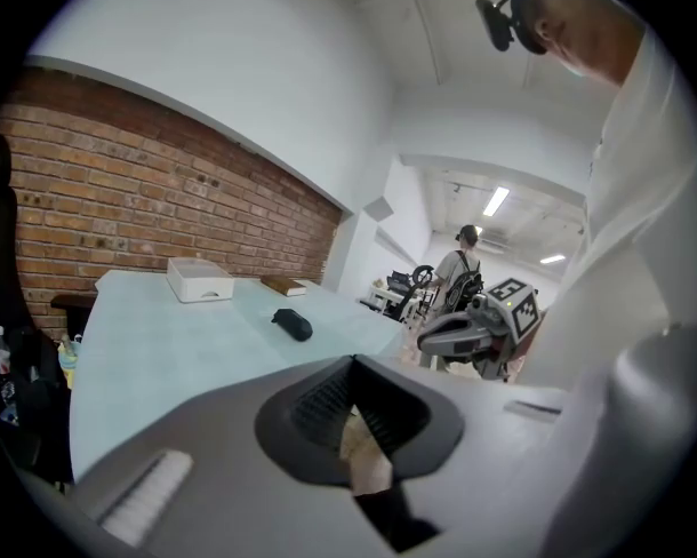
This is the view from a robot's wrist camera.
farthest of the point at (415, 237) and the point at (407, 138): The point at (415, 237)
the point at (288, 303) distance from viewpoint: 0.77 m
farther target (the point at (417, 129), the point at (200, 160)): The point at (417, 129)
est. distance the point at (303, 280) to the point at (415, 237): 3.02 m
